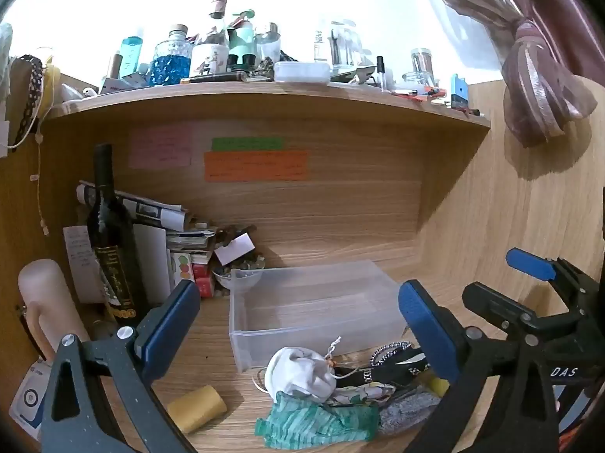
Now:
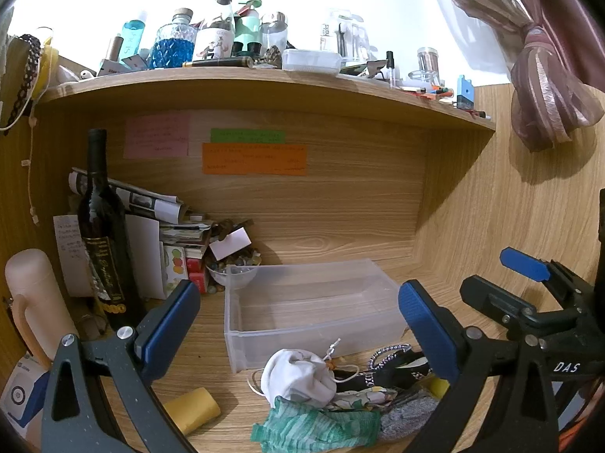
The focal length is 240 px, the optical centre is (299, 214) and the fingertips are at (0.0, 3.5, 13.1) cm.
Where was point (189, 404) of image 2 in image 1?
[195, 401]
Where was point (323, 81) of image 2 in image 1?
[315, 90]
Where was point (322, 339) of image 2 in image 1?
[323, 337]
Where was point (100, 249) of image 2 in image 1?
[110, 258]
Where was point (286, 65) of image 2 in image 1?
[279, 77]
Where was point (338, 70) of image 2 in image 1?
[328, 79]
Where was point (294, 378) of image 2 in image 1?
[295, 374]
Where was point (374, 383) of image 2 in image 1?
[372, 379]
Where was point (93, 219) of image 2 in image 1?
[102, 230]
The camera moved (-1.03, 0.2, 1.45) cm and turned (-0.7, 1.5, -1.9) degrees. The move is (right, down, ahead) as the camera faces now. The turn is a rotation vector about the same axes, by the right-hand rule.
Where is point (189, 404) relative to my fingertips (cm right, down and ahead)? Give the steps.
Match in image 1: (195, 401)
Lens distortion: too large to triangulate
Estimated depth ≈ 16.3 cm
Right of the camera ≈ -11.1 cm
Down from the camera ≈ 19.1 cm
From the fingertips = (right, down, depth) - fingertips = (-11.1, 19.1, 16.3) - (0.0, 3.5, 13.1) = (-11.1, 15.6, 3.2) cm
Between the fingers? no
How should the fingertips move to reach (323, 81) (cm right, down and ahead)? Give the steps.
Match in image 1: (315, 90)
Lens distortion: too large to triangulate
Estimated depth ≈ 24.3 cm
Right of the camera ≈ 2.7 cm
Down from the camera ≈ -15.1 cm
From the fingertips = (right, down, depth) - fingertips = (2.7, -15.1, 24.3) - (0.0, 3.5, 13.1) = (2.7, -18.6, 11.2) cm
Between the fingers? no
